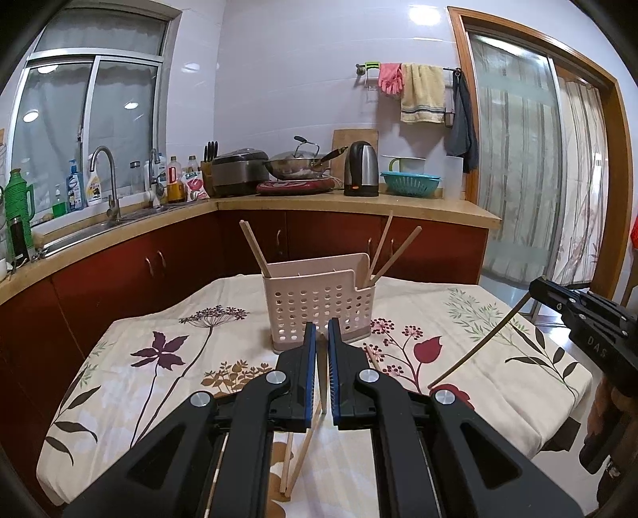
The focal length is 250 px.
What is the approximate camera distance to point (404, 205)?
737 mm

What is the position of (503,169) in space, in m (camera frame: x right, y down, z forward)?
(1.171, -0.633, 1.149)

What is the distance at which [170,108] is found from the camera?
3.592 ft

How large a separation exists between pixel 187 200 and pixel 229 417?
4.379 ft

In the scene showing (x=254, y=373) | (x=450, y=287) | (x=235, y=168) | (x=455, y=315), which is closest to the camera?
(x=254, y=373)

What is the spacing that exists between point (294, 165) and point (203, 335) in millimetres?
845

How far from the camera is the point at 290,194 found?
999 millimetres

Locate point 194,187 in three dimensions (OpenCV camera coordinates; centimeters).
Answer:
(-67.1, -42.5, 112.6)

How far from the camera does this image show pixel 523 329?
401 mm

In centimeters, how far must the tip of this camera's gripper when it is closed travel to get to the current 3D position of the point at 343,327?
29.3

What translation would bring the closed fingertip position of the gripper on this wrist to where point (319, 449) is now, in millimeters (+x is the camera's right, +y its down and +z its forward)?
(-1, 183, 102)

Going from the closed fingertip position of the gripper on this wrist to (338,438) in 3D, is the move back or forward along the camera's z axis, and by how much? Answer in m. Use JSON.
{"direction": "forward", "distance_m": 0.117}

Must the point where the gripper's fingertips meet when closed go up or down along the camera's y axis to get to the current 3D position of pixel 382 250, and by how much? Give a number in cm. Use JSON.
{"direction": "up", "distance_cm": 9.4}

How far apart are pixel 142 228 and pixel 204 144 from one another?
1117 millimetres

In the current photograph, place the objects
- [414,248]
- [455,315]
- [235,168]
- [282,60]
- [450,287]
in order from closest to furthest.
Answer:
[455,315], [450,287], [414,248], [235,168], [282,60]

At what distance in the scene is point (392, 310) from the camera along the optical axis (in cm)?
51.9

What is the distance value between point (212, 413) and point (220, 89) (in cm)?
202.1

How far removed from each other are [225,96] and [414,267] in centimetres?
170.9

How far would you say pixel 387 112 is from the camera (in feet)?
3.596

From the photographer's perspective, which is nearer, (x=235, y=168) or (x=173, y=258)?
(x=173, y=258)

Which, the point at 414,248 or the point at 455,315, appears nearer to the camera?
the point at 455,315

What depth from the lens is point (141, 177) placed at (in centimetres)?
108.7

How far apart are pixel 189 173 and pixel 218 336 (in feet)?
3.650

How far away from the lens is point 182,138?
1.259m

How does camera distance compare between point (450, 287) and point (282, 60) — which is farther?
point (282, 60)

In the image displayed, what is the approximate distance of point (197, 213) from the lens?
0.902 m

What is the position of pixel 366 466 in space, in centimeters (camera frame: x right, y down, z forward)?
(5.2, 22.7, 20.8)
